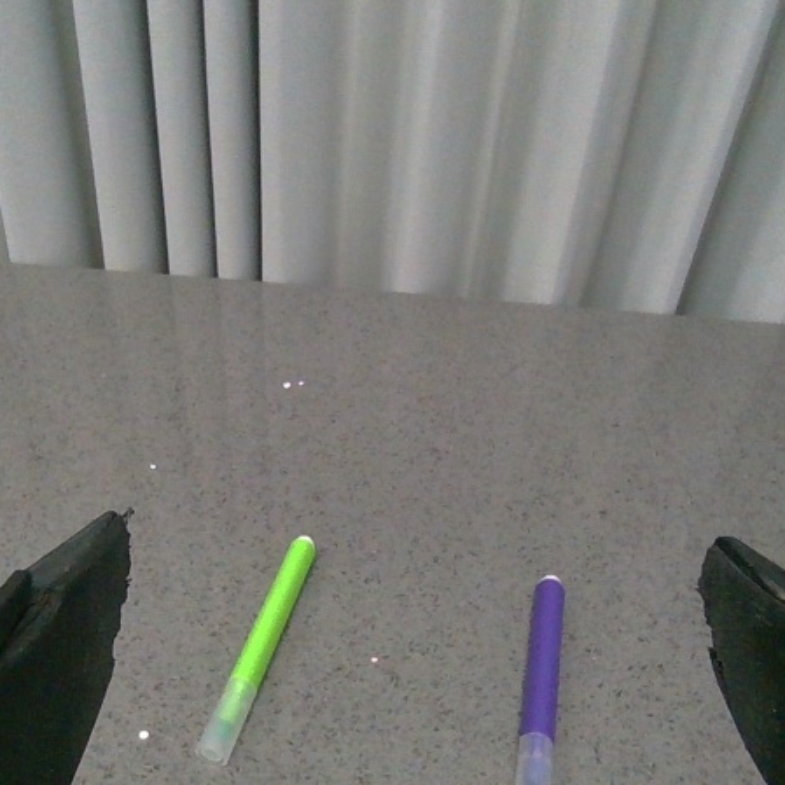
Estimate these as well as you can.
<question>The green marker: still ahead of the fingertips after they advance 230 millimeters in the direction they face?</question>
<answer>No</answer>
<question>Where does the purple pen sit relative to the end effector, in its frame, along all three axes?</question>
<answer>Right: 87 millimeters, then down: 220 millimeters, then forward: 153 millimeters</answer>
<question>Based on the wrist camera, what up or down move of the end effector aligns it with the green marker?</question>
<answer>Down: 213 millimeters</answer>
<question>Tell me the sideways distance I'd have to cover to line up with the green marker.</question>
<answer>Left: 50 millimeters</answer>
